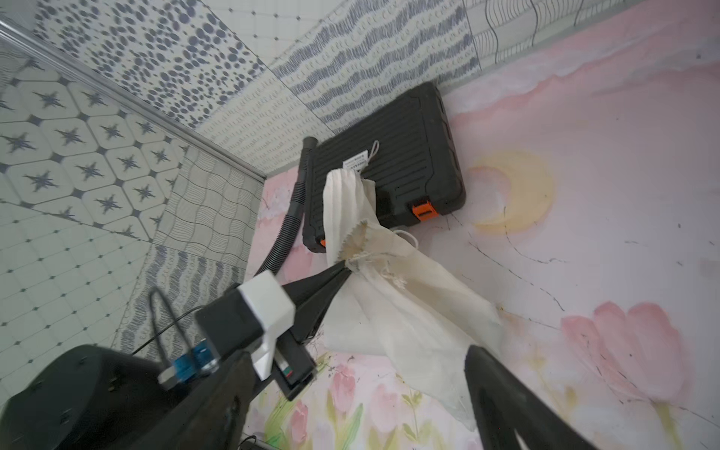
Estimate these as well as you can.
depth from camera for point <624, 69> Around 39.6 cm.
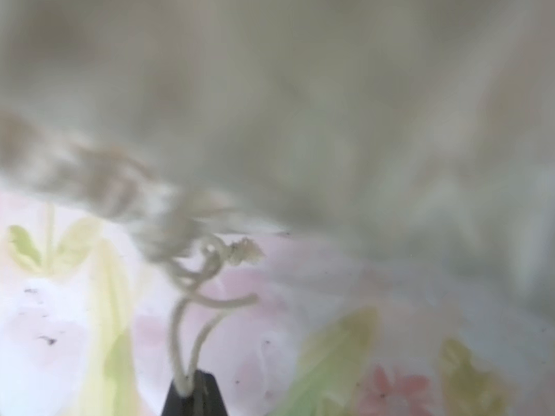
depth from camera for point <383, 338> Around 15.2 cm.
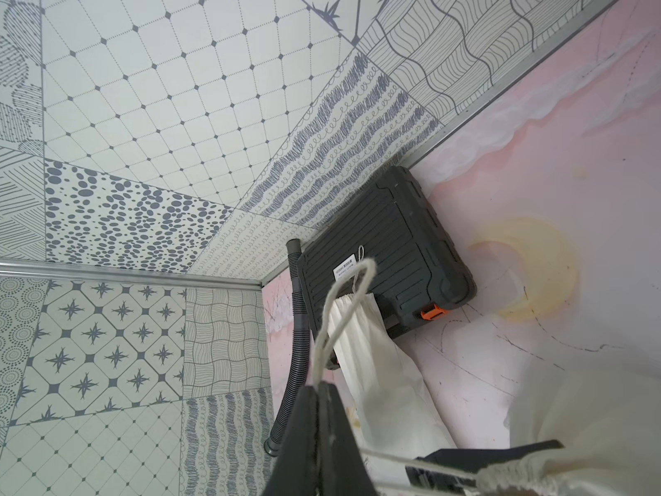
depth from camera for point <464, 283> Around 44.2 cm.
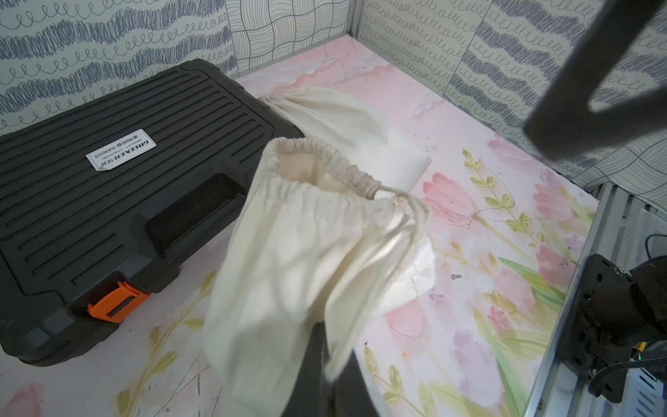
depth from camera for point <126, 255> Around 23.9 cm.
